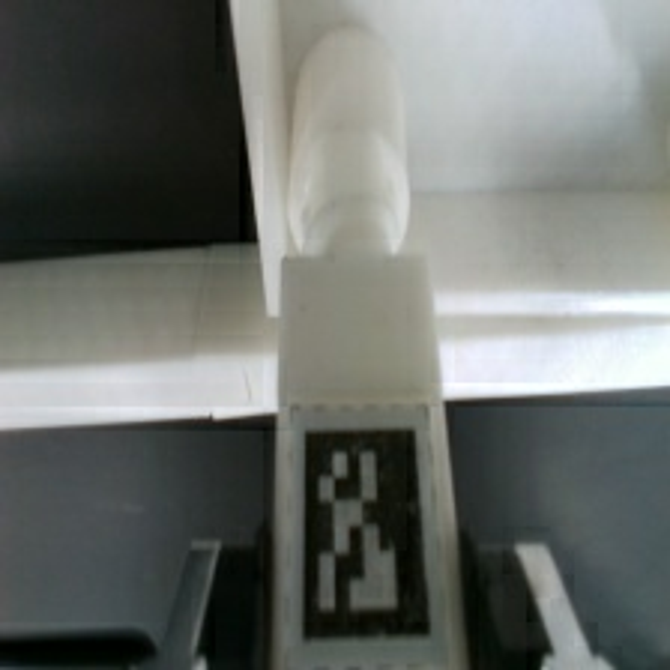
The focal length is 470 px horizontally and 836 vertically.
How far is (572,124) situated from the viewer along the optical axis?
0.15 meters

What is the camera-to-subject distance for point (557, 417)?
0.748 ft

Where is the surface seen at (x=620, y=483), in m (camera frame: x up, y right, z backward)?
(-0.047, 0.151, -0.256)

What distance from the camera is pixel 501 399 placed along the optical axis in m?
0.22

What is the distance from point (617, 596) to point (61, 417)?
0.34 meters

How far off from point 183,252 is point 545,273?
12.8cm

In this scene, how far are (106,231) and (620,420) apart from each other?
0.23 m

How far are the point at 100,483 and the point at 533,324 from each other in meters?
0.23

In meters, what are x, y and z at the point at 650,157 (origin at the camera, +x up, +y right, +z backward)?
(0.032, 0.103, -0.157)

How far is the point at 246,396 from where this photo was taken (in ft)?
0.56

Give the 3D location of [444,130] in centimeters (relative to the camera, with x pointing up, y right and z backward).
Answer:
(3.7, 3.4, -15.4)

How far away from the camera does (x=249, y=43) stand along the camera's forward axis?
108 mm

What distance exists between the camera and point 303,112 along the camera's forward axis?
0.11 meters

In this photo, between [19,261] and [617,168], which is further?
[19,261]

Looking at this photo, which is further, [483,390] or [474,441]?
[474,441]

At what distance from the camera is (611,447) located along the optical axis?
0.785 feet

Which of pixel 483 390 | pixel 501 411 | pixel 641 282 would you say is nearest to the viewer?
pixel 641 282

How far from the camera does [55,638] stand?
36.4 centimetres

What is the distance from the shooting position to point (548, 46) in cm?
14.0

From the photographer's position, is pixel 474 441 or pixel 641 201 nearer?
pixel 641 201

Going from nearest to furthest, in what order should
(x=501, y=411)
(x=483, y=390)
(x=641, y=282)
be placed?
(x=641, y=282) → (x=483, y=390) → (x=501, y=411)

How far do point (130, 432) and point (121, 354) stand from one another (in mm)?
83

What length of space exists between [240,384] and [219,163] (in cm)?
4.4
